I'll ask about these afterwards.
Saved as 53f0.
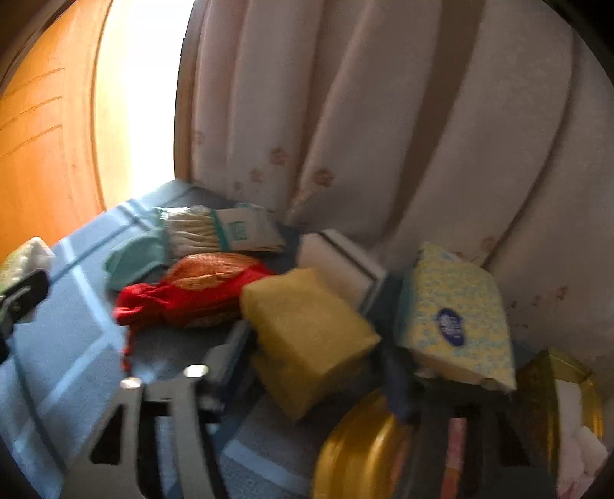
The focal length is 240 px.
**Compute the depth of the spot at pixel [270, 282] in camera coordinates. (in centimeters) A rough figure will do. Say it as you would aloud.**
eleven centimetres

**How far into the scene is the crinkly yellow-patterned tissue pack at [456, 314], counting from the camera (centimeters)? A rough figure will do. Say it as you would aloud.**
thirteen centimetres

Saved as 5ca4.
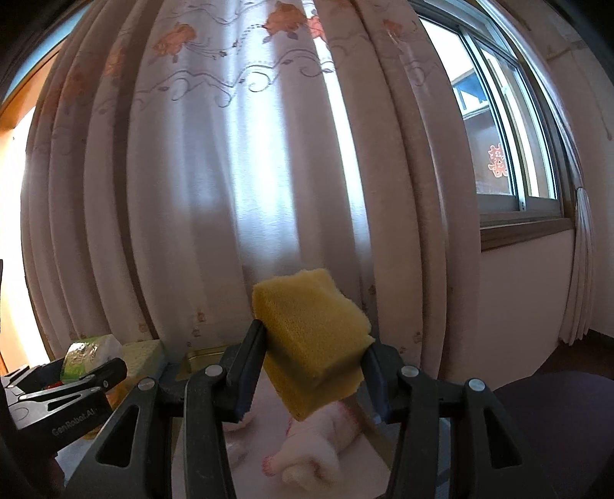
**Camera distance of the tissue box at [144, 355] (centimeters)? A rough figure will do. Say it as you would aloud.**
twenty-nine centimetres

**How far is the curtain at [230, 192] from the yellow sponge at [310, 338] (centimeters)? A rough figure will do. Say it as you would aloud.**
thirty-two centimetres

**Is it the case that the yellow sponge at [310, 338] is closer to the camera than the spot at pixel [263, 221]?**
yes

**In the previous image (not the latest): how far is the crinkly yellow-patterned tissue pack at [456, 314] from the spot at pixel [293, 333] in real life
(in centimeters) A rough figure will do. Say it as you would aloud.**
eleven centimetres

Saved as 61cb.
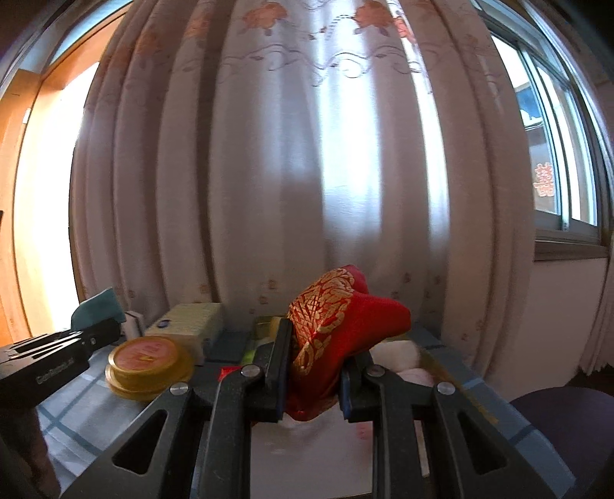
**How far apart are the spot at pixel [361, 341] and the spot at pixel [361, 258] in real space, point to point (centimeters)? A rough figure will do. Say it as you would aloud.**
thirty-two centimetres

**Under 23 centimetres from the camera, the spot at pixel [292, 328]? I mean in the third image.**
yes

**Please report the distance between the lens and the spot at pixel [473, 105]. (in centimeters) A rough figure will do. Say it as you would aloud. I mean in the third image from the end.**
eleven centimetres

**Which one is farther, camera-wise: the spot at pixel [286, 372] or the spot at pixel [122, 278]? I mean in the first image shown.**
the spot at pixel [122, 278]

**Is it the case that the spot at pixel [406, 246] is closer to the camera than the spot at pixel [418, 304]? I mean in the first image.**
no

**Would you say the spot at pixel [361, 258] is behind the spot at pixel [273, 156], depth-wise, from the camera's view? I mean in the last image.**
yes

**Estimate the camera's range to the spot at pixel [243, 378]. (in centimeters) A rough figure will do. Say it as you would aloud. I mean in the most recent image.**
seven centimetres

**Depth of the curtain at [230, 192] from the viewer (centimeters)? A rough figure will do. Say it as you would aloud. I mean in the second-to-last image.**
thirty-five centimetres

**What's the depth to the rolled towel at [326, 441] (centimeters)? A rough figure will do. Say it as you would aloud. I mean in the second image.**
fifteen centimetres

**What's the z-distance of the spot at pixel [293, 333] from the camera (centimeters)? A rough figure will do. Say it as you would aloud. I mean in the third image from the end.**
nine centimetres

